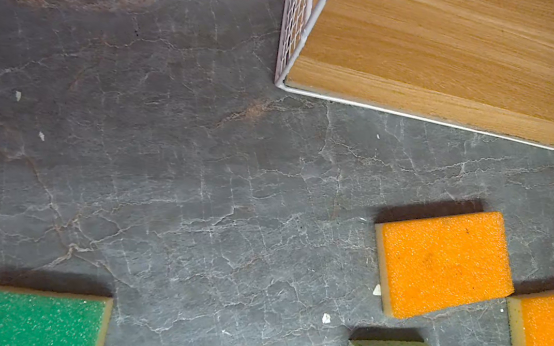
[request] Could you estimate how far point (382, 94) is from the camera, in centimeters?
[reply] 28.7 cm
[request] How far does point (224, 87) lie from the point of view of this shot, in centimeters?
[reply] 27.8 cm
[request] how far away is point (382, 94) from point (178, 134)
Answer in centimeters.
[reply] 16.5 cm
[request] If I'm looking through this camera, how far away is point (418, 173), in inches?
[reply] 11.9 in
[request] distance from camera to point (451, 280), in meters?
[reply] 0.272 m
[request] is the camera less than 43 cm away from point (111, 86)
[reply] Yes
